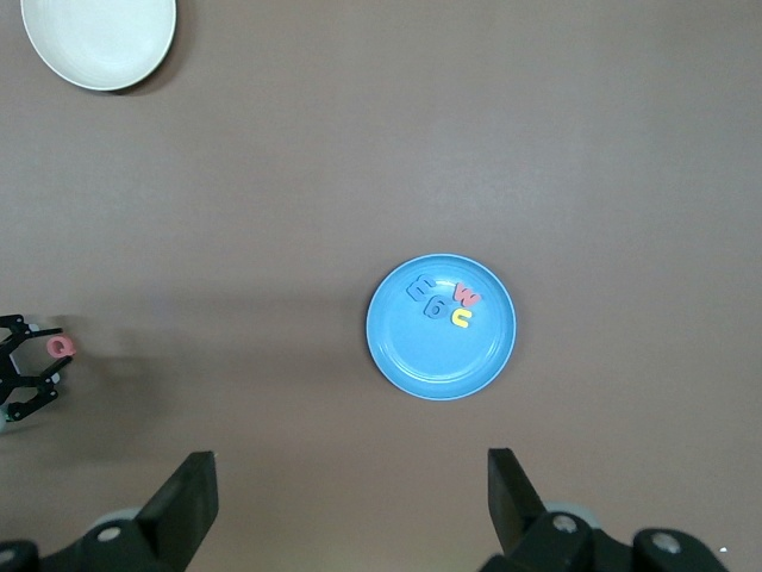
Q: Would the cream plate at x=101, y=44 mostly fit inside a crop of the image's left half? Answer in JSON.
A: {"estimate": "yes"}
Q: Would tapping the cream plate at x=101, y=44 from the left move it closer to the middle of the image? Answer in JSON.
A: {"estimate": "yes"}
